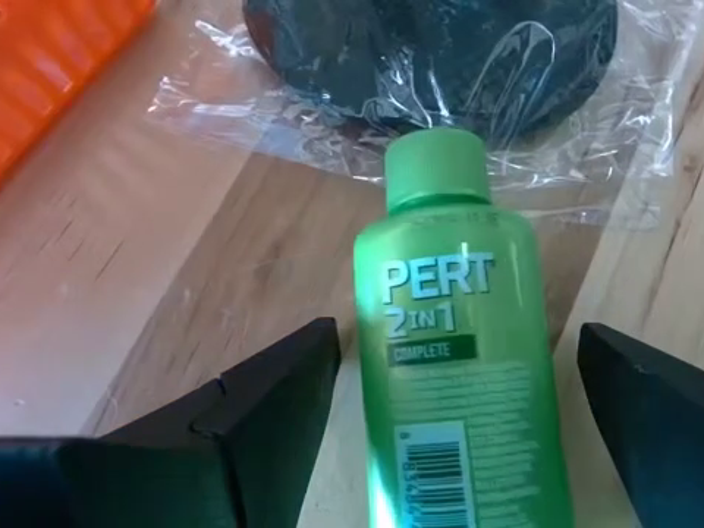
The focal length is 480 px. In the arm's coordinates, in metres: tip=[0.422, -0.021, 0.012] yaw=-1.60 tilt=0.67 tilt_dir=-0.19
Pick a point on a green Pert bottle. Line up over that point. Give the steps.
Green Pert bottle: pixel (448, 365)
Spot straight below the gripper: (459, 350)
Gap right in the image ≈ -0.007 m
Gap up in the image ≈ -0.006 m
Image right, in the arm's axes = (cos(yaw), sin(yaw)) = (cos(-1.60), sin(-1.60)) = (-0.029, -1.000)
Image up, in the arm's axes = (-sin(yaw), cos(yaw)) = (1.000, -0.029)
Move = gap right * image right + gap up * image up = -0.007 * (-0.029, -1.000) + (-0.006) * (1.000, -0.029) = (-0.006, 0.007) m
New position = tip + move = (0.422, -0.021) + (-0.006, 0.007) = (0.416, -0.014) m
Length of the move = sqrt((-0.006)^2 + 0.007^2) = 0.009 m
Already lined up (within 0.02 m)? 0.009 < 0.02, so yes
